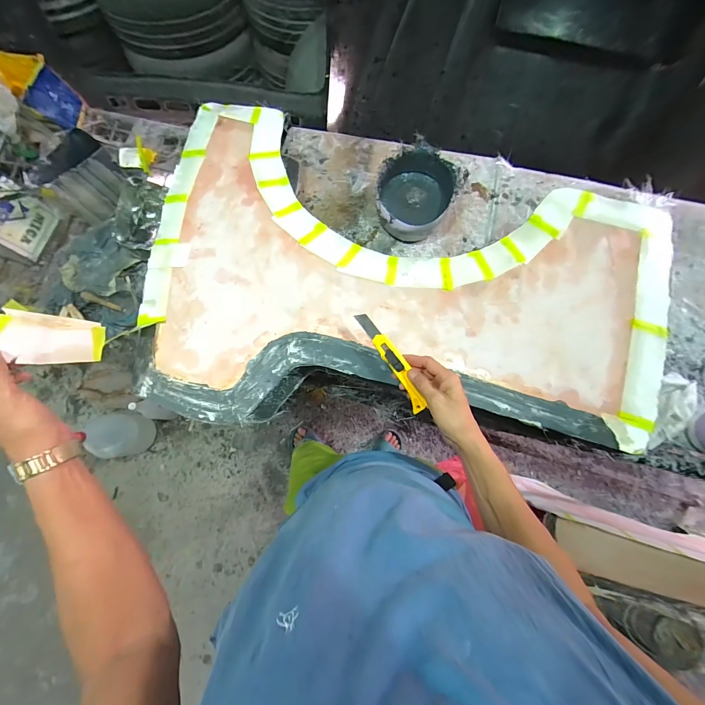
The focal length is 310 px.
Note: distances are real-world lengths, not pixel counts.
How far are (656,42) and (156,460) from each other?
85.96 inches

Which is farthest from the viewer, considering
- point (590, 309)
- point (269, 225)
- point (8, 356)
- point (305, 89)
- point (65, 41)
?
point (65, 41)

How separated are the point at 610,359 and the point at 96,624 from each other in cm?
73.0

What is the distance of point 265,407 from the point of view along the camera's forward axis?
65.2 cm

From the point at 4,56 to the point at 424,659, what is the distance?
140.3 centimetres

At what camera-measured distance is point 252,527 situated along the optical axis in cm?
129.7

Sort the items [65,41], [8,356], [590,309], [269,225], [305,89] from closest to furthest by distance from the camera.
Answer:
[8,356]
[590,309]
[269,225]
[305,89]
[65,41]

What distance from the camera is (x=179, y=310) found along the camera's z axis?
21.95 inches

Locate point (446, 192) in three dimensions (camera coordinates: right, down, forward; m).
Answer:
(0.209, -0.356, 0.699)

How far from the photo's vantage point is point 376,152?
2.669 feet

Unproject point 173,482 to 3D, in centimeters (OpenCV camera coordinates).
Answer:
(-76.3, 55.4, 134.2)

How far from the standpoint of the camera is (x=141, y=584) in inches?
12.90

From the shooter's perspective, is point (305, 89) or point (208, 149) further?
point (305, 89)

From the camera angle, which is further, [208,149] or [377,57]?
[377,57]

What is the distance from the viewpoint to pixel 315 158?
81.6 centimetres

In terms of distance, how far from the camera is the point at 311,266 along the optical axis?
0.571m

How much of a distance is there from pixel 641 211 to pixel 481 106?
0.828 metres

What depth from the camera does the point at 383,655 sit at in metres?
0.208

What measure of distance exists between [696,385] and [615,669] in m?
0.724

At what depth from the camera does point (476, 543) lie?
0.298 m

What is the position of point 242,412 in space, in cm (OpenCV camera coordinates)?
(-18.4, 10.1, 52.8)

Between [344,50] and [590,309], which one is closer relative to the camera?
[590,309]

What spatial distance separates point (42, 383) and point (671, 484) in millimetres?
2680
